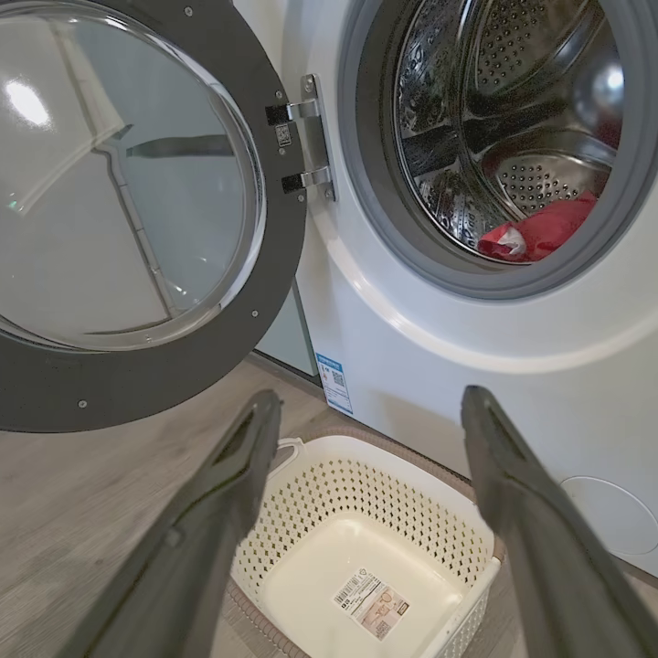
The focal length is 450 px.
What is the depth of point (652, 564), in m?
0.482
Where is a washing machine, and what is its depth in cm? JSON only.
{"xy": [77, 165], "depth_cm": 40.5}
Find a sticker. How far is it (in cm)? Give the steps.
Location: (369, 599)
Edges: (347, 582), (396, 623)
Span in pixels = sqrt((396 - 347)^2 + (623 - 582)^2) = 64 px
True span: about 7.4 cm
Depth = focal length * true span / span in pixels = 450 * 7.4 / 64 = 52.0 cm
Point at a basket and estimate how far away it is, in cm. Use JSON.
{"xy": [369, 556], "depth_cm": 57.9}
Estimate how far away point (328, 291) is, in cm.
65.6
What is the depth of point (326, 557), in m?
0.586
